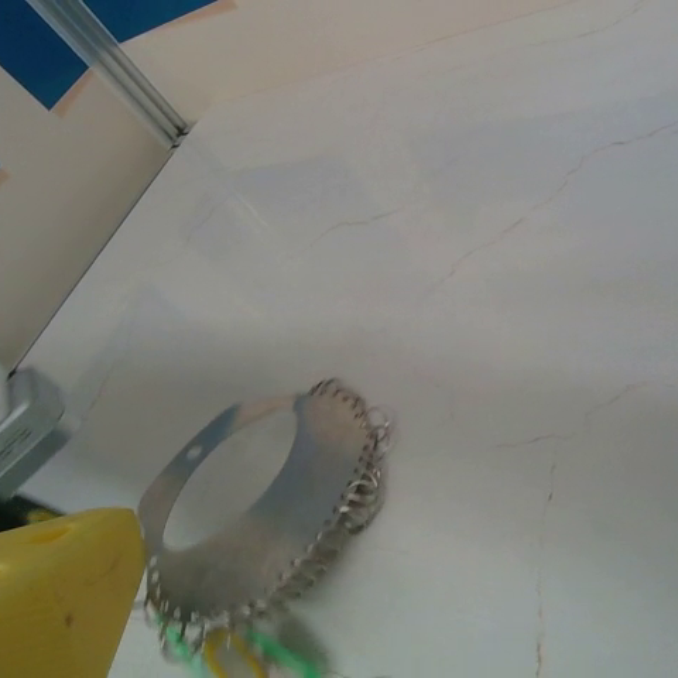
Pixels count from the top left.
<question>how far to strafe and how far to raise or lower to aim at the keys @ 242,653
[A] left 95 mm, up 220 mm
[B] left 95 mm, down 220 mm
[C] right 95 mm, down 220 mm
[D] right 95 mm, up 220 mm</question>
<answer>B</answer>
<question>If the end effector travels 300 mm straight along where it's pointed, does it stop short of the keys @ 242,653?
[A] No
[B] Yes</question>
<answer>A</answer>
